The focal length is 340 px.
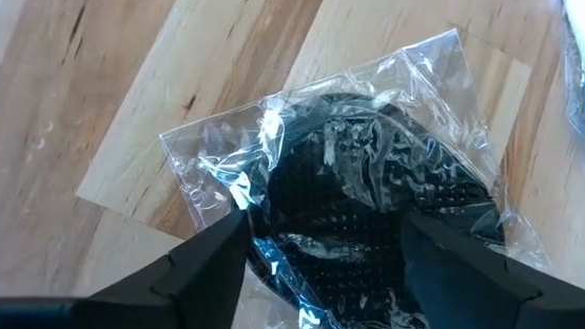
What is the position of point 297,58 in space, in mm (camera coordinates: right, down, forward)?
(2, -35, 113)

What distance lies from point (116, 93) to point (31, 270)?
0.056 m

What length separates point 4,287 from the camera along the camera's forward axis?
94mm

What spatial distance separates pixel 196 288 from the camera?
6.5 cm

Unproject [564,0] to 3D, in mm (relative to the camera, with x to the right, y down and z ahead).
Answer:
(105, -63, 133)

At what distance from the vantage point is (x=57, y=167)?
0.322ft

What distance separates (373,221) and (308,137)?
0.033m

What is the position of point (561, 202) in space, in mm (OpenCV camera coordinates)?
(103, 15, 129)

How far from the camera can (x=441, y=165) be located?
0.106 m

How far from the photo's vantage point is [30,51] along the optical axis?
9.8 cm

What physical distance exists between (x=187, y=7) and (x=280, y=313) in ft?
0.331

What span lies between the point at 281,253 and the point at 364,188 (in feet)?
0.106

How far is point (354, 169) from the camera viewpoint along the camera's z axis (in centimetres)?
10.5

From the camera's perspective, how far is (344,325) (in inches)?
4.07

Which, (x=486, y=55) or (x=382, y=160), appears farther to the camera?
(x=486, y=55)

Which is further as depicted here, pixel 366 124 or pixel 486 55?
pixel 486 55

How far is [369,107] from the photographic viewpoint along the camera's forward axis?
107 millimetres

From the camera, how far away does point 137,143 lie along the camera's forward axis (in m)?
0.102

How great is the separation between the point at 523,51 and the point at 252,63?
0.335ft

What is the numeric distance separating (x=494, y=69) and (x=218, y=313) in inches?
4.92
